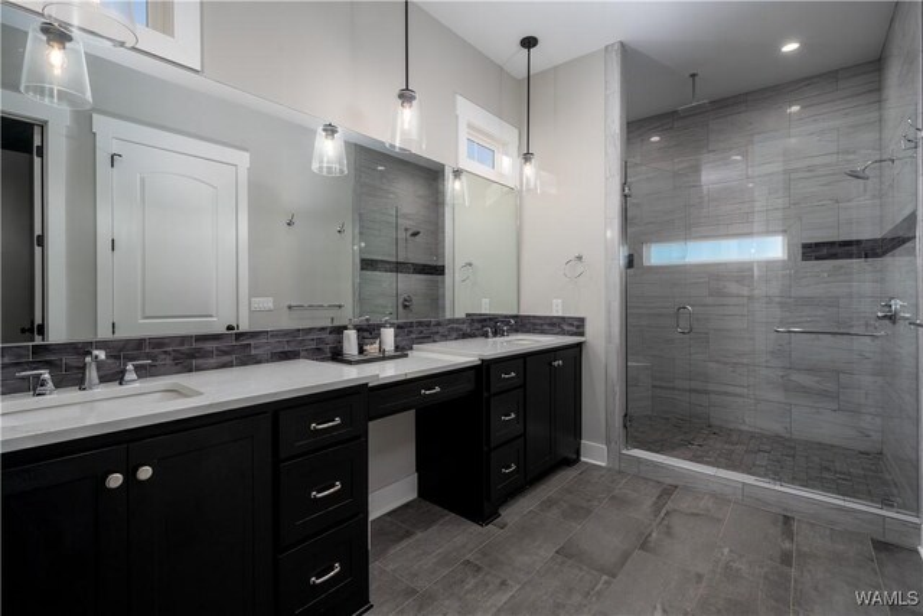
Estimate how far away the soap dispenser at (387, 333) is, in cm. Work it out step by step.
Endpoints: (387, 316), (387, 354)
Actual size ≈ 20.9 cm
Size in the image = 354 - 316 = 38 px
Focal length ≈ 410 px
Distance = focal length × actual size / size in the image = 410 × 20.9 / 38 = 225.5 cm
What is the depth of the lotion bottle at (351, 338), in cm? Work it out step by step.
Endpoints: (351, 318), (353, 356)
Actual size ≈ 19.2 cm
Size in the image = √((353 - 351)² + (356 - 318)²) = 38 px
Distance = focal length × actual size / size in the image = 410 × 19.2 / 38 = 207.2 cm
